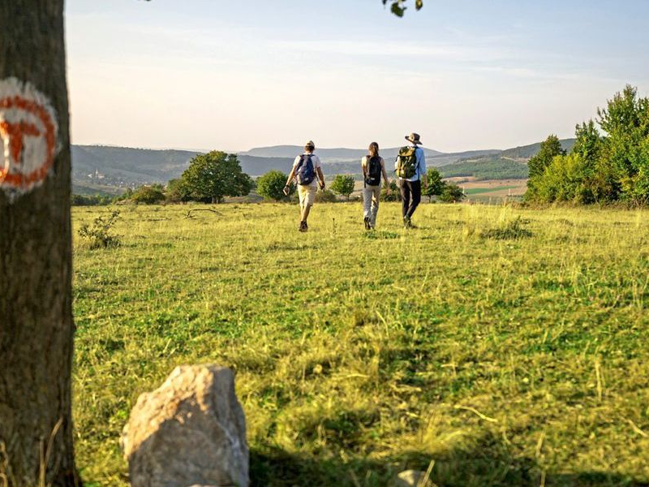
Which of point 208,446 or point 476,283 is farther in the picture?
point 476,283

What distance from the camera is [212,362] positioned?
17.9 ft

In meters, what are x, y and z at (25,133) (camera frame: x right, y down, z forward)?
(-1.44, -0.53, 2.89)

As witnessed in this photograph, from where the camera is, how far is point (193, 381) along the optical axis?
11.7ft

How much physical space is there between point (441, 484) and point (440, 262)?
6.11 m

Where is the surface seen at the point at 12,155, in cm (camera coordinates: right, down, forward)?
(-149, -42, 287)

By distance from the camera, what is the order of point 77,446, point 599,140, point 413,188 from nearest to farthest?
point 77,446 < point 413,188 < point 599,140

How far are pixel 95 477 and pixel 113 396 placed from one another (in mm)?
1299

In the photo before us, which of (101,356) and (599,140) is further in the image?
(599,140)

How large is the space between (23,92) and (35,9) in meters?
0.41

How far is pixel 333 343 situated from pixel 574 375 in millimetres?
1931

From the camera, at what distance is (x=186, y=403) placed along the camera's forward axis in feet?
11.3

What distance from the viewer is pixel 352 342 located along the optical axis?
18.4ft

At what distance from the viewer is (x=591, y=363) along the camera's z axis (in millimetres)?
4830

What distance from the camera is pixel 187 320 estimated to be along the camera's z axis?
6.90 meters

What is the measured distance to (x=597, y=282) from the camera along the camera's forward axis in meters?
7.31

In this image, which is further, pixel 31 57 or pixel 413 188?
pixel 413 188

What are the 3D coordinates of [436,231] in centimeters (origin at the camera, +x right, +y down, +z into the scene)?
(234, -25, 1340)

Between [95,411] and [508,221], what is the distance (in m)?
10.4

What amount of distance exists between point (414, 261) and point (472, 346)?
13.6 feet

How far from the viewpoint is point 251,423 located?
4153 millimetres

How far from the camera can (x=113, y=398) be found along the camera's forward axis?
4.83 meters

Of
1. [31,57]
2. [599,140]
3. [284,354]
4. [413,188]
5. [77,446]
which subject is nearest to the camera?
[31,57]
